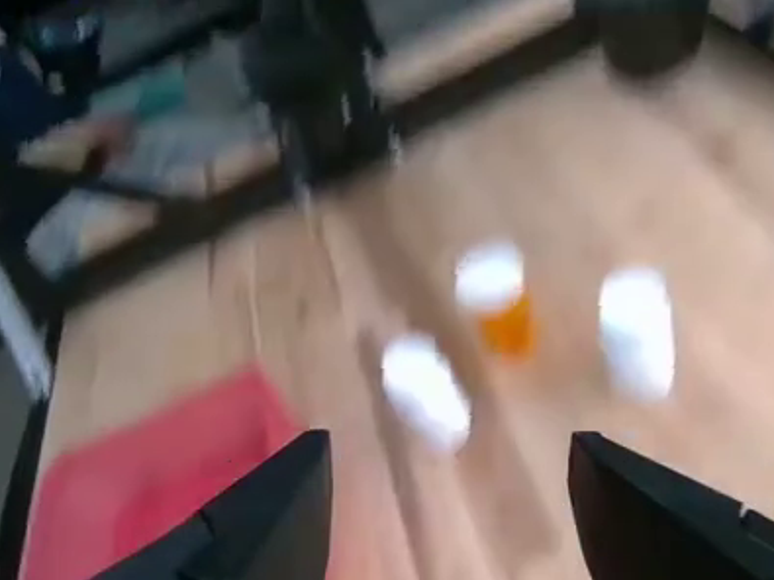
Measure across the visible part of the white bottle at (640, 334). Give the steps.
Physical size ≈ 3.9 cm
Opposite edges: (600, 338), (672, 332)
Apparent size = √((672 − 600)² + (338 − 332)²) = 72 px
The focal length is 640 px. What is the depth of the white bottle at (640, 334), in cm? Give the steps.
Distance = focal length × physical size ÷ apparent size = 640 × 3.9 ÷ 72 = 34.7 cm
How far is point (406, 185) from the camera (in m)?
0.634
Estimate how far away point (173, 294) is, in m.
0.668
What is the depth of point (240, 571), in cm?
6.3
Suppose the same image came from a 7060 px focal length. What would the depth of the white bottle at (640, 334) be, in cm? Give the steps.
Distance = focal length × physical size ÷ apparent size = 7060 × 3.9 ÷ 72 = 382.4 cm
